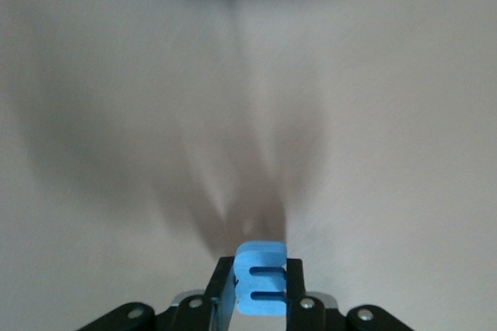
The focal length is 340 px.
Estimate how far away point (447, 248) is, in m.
0.189
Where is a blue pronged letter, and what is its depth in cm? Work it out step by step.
Location: (261, 277)
Edges: (235, 278), (286, 278)
Span in the image = 286 - 235 = 51 px
Physical span ≈ 2.2 cm
Distance = focal length · physical span / span in the image = 340 · 2.2 / 51 = 14.7 cm
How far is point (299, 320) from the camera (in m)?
0.108
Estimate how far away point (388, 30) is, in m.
0.155
